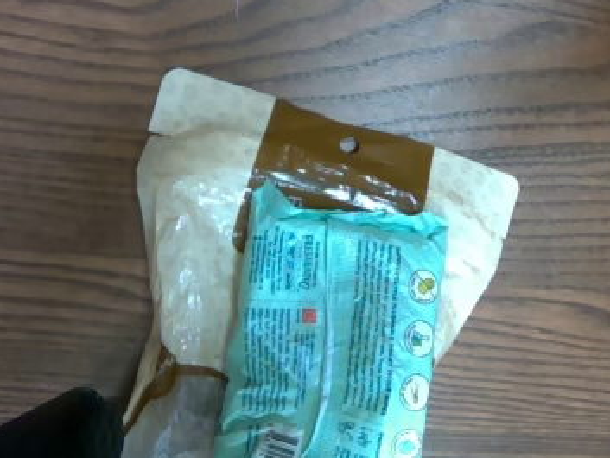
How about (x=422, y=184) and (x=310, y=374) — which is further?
(x=422, y=184)

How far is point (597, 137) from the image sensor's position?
0.782 ft

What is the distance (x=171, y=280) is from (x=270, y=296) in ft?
0.123

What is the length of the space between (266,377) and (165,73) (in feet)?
0.406

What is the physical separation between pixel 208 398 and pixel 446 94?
154 millimetres

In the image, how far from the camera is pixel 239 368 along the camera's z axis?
0.207 m

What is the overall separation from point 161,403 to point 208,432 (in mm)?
21

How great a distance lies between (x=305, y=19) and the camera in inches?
8.95

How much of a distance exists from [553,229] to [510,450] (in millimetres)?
109

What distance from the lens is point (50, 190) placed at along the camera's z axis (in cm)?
23.4

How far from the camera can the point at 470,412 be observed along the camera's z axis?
25.6 cm

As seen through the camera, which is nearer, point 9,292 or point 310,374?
point 310,374

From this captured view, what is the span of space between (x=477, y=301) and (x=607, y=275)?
0.065 meters

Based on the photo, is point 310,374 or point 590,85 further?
point 590,85

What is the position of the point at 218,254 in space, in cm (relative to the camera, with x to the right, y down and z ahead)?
(-3.1, 1.0, 21.4)

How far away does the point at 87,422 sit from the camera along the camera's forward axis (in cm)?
9.6

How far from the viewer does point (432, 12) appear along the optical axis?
22.8cm

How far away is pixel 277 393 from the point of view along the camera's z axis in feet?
0.671

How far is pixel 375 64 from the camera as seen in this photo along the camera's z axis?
23.1 centimetres

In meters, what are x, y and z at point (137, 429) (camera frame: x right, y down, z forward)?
(-0.061, 0.074, 0.216)

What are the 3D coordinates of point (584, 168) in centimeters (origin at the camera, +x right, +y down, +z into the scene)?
(12.7, -2.8, 24.0)
